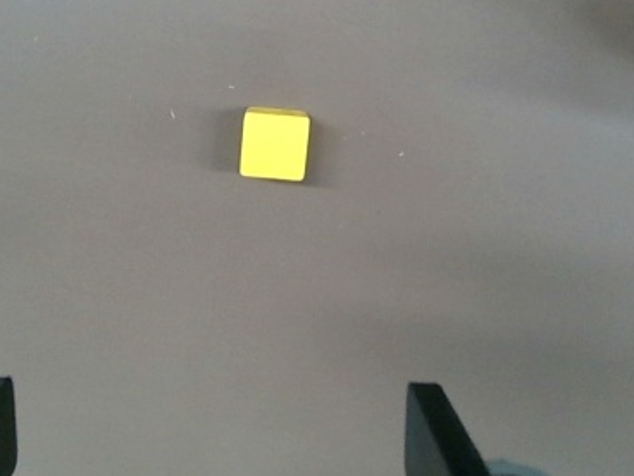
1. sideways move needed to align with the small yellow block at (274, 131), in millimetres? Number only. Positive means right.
+25
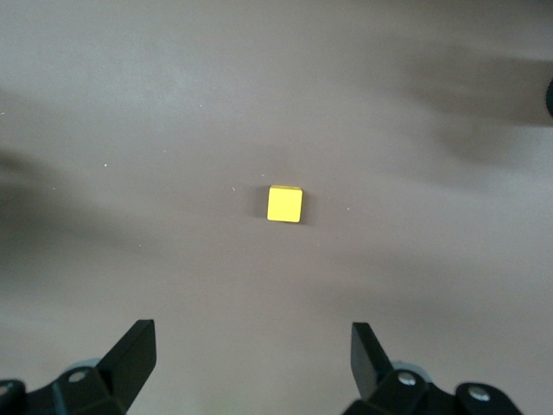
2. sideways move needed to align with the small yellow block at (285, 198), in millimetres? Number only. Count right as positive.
+25
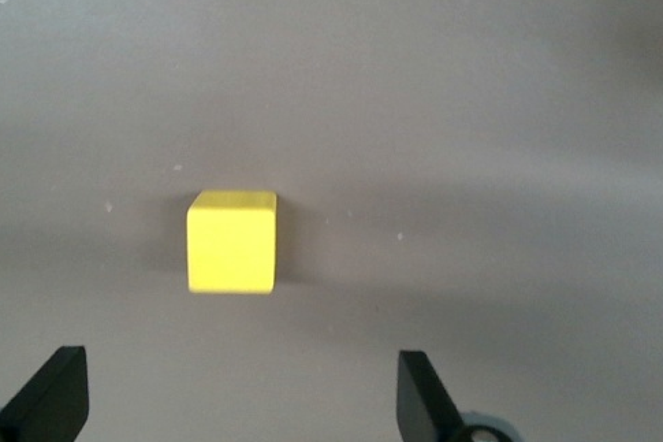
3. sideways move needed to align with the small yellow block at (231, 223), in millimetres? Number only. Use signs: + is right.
-17
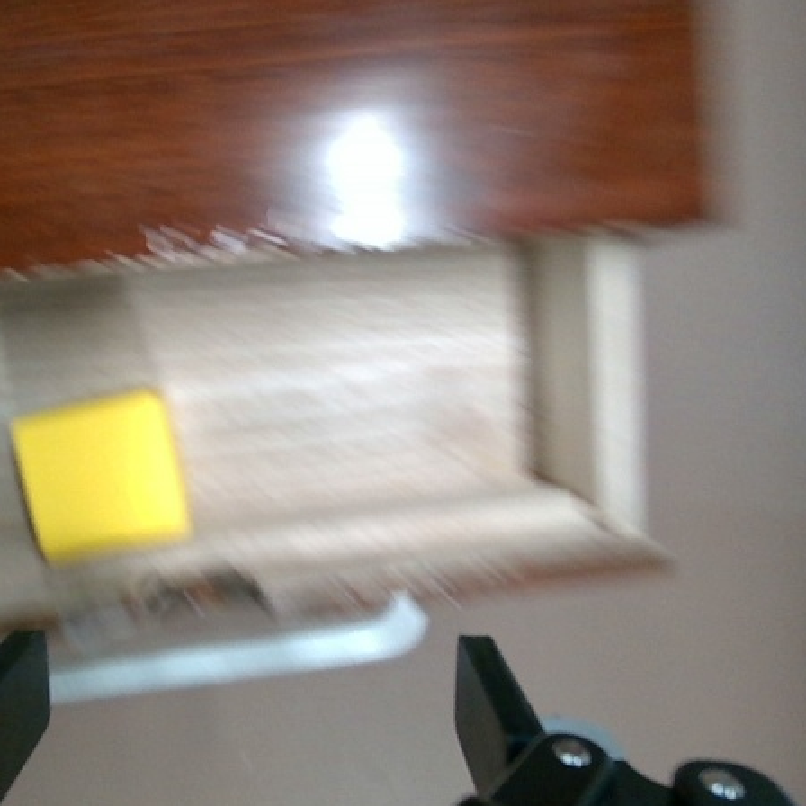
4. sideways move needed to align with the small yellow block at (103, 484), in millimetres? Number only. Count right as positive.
-65
